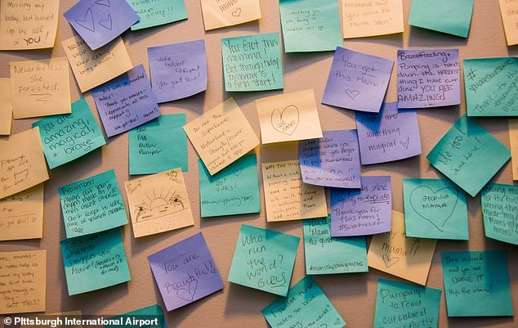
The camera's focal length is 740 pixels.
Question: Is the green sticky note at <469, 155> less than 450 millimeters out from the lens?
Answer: no

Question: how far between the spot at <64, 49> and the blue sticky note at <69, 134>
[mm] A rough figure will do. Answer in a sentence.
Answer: The spot at <64, 49> and the blue sticky note at <69, 134> sit about 109 millimeters from each other.

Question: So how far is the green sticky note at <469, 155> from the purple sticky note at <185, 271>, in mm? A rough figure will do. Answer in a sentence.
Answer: The distance of the green sticky note at <469, 155> from the purple sticky note at <185, 271> is about 386 millimeters.

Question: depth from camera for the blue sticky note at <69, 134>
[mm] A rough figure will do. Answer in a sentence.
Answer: The camera is separated from the blue sticky note at <69, 134> by 952 millimeters.

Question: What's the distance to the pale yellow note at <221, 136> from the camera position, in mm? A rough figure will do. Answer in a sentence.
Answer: The range from the camera to the pale yellow note at <221, 136> is 943 millimeters.

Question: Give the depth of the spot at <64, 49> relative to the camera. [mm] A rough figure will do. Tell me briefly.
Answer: The camera depth at the spot at <64, 49> is 954 millimeters.

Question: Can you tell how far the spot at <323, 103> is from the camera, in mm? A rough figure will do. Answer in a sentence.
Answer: By my estimate, the spot at <323, 103> is 938 millimeters from the camera.

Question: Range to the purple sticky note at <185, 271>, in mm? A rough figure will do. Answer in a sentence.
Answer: Seen from the camera, the purple sticky note at <185, 271> lies at a depth of 949 millimeters.

